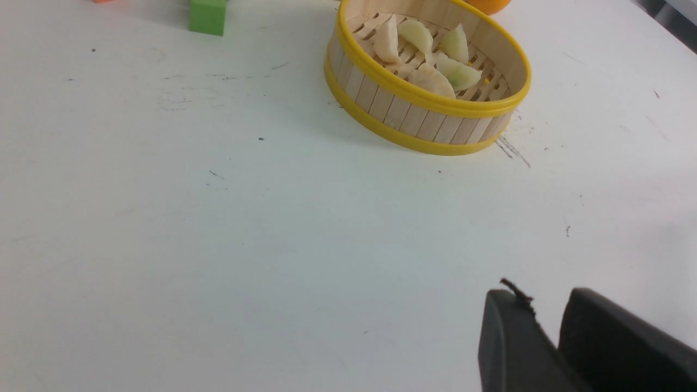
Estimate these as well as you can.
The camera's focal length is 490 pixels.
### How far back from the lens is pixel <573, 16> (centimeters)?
85.9

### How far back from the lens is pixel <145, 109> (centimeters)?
43.1

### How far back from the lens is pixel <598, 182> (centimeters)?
55.3

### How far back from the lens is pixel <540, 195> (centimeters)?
50.9

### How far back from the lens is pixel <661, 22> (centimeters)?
103.8

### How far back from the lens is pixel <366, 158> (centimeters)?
47.0

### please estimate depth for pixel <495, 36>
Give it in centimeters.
58.8

